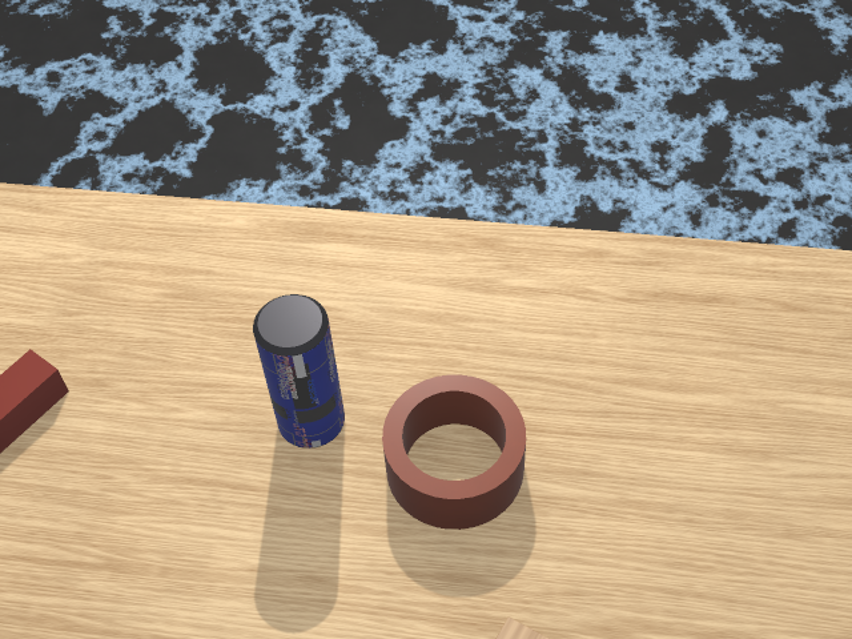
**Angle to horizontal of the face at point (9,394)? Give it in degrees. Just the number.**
0

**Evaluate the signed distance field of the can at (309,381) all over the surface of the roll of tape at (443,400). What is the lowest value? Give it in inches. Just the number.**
1.6

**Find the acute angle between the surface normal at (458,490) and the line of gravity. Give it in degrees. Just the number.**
0

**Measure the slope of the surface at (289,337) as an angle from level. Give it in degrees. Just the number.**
0

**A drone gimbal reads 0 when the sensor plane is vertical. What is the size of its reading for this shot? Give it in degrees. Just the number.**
54

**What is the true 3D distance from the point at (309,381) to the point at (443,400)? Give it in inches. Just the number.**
4.4

